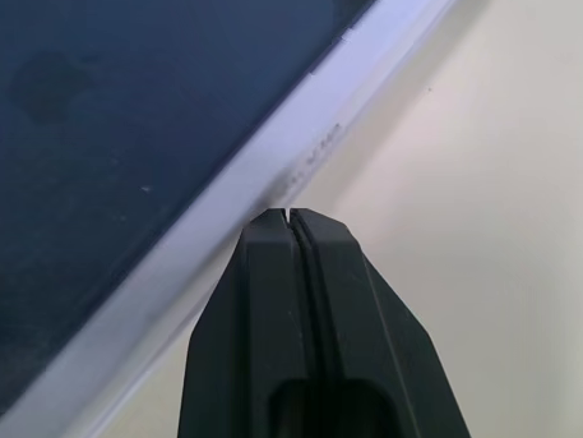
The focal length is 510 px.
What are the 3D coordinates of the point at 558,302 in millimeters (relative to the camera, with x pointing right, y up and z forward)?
(71, -22, 141)

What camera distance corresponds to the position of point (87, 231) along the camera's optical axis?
84mm

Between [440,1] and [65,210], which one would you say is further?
[440,1]

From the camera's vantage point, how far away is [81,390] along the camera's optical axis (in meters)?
0.079

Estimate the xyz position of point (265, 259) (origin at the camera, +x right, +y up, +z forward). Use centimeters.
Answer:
(-0.4, -0.6, 7.2)

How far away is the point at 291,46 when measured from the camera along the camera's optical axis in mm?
98

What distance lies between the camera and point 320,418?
0.063 m

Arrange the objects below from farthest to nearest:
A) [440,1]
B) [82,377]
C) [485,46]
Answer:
[485,46] > [440,1] > [82,377]

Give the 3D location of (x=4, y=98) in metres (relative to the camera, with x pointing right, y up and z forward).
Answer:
(-0.054, 0.022, 0.088)

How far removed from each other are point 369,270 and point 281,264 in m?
0.014

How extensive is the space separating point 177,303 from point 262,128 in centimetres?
3.5

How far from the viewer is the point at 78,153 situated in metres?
0.087

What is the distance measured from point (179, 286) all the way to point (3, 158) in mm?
39

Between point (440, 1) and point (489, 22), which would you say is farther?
point (489, 22)

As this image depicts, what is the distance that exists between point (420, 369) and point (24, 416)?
0.060 metres

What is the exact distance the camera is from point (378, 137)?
141mm

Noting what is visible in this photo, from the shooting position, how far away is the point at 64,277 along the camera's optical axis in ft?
0.268

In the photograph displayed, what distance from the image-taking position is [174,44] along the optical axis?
9.5 centimetres

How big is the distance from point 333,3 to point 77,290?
0.074 meters

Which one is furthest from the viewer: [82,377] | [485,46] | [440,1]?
[485,46]

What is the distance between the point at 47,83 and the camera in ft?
0.295
